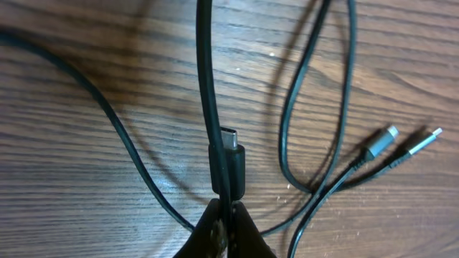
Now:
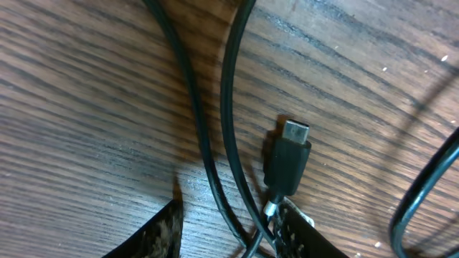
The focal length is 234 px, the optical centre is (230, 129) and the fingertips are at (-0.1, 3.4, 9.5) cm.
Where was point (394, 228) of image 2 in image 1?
[283, 171]
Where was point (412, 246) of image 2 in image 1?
[310, 181]
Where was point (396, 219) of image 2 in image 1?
[281, 164]
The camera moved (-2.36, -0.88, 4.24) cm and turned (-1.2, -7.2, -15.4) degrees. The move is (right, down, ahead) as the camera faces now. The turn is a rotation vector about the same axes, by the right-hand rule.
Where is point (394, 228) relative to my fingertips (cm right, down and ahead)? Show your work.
In image 1: (283, 171)
Lens distortion: small
Without the rotation = (283, 171) rotated by (1.2, 7.2, 15.4) degrees = (301, 184)
Shift in x = 301 − 394 = -93 px
Pixels from centre = 301 − 230 = 71 px
Depth = (focal length × move right − pixels from centre × move ahead) ÷ shift = (234 × (-2.36) − 71 × 4.24) ÷ (-93) = (-552.24 − 301.04) ÷ (-93) = -853.28 ÷ (-93) = 9.2 cm
Right of the camera = (x − centre x) × depth ÷ focal length = (394 − 230) × 9.2 ÷ 234 = 6.4 cm
Down from the camera = (y − centre y) × depth ÷ focal length = (228 − 129) × 9.2 ÷ 234 = 3.9 cm
Offset = (right, down, depth) − fingertips = (6.4, 3.9, 9.2) − (-0.1, 3.4, 9.5) = (6.5, 0.5, -0.3) cm
If I closed now, would that point be between the fingertips? no
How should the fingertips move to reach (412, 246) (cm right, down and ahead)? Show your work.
In image 1: (310, 181)
Lens distortion: small
Without the rotation = (310, 181) rotated by (1.2, 7.2, 15.4) degrees = (326, 203)
Shift in x = 326 − 412 = -86 px
Pixels from centre = 326 − 230 = 96 px
Depth = (focal length × move right − pixels from centre × move ahead) ÷ shift = (234 × (-2.36) − 96 × 4.24) ÷ (-86) = (-552.24 − 407.04) ÷ (-86) = -959.28 ÷ (-86) = 11.2 cm
Right of the camera = (x − centre x) × depth ÷ focal length = (412 − 230) × 11.2 ÷ 234 = 8.7 cm
Down from the camera = (y − centre y) × depth ÷ focal length = (246 − 129) × 11.2 ÷ 234 = 5.6 cm
Offset = (right, down, depth) − fingertips = (8.7, 5.6, 11.2) − (-0.1, 3.4, 9.5) = (8.8, 2.2, 1.7) cm
If I closed now, would that point be between the fingertips? no
